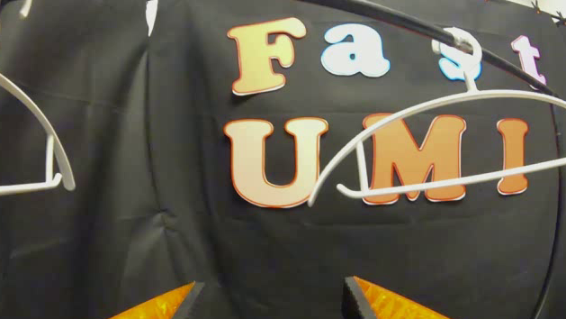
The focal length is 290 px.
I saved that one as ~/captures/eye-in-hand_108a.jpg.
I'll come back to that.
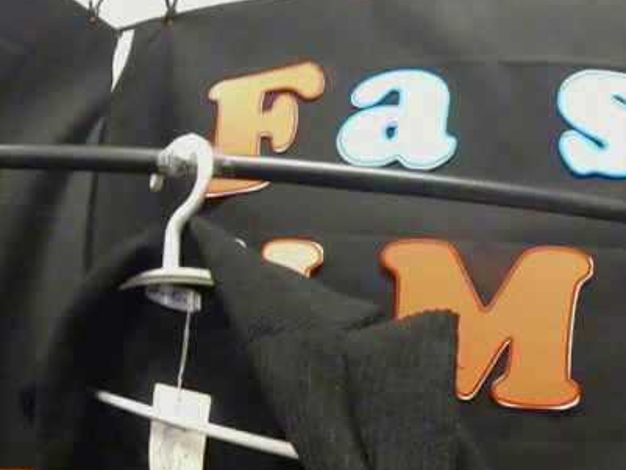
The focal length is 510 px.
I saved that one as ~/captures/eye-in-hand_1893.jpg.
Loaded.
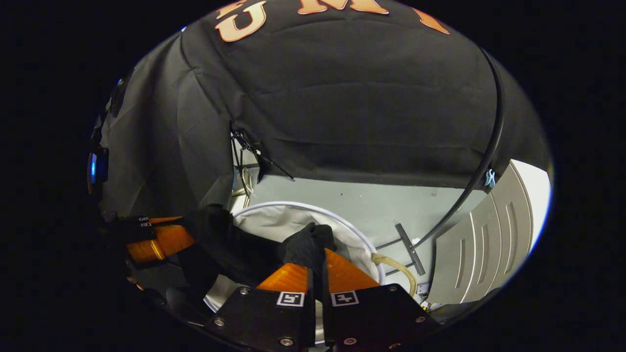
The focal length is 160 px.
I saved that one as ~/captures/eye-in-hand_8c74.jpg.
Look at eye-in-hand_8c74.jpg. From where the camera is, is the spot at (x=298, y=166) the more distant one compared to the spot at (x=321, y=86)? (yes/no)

Yes

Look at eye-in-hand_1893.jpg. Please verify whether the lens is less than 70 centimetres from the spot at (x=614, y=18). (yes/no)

No

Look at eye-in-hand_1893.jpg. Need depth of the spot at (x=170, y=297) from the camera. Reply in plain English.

Roughly 33.2 centimetres.

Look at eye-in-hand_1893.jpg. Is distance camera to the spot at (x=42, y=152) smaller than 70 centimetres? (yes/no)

Yes

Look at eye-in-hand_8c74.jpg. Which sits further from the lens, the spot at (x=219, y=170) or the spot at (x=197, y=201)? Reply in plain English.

That's the spot at (x=219, y=170).

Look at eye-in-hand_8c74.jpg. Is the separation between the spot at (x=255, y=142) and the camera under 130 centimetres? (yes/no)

Yes

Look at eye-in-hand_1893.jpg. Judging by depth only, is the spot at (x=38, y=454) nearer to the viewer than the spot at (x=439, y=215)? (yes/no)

Yes

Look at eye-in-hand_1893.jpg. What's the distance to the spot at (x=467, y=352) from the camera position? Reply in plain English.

I'd say 85.0 centimetres.

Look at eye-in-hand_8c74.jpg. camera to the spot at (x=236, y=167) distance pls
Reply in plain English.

Close to 88.6 centimetres.

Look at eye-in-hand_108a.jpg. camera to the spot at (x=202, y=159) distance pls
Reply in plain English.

104.5 centimetres or so.

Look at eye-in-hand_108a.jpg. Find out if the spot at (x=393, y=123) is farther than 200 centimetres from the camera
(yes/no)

No

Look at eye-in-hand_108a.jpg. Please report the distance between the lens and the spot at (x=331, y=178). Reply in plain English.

Around 93.1 centimetres.

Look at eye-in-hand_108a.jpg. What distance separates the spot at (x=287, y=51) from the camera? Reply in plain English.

I'd say 104.4 centimetres.

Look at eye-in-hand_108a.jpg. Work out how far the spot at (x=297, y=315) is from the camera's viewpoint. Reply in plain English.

It's 89.2 centimetres away.

